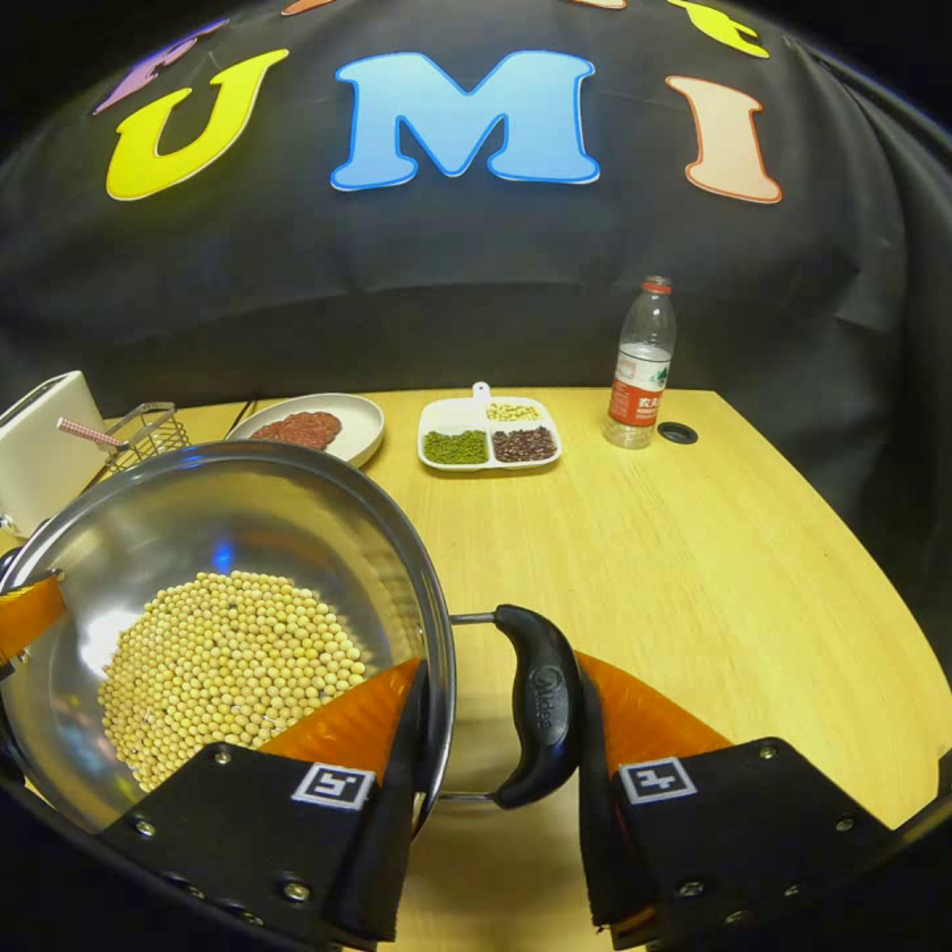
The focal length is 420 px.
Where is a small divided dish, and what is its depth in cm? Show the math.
Location: (458, 414)
Opposite edges: (417, 428), (554, 424)
Size in pixels = sqrt((554 - 417)**2 + (428 - 424)**2) = 137 px
Actual size ~ 16.6 cm
Depth = focal length * actual size / size in pixels = 420 * 16.6 / 137 = 50.9 cm
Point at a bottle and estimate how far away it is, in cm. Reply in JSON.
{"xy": [651, 325], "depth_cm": 40.2}
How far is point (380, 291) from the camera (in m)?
0.513
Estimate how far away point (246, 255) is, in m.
0.447
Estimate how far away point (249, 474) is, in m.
0.211
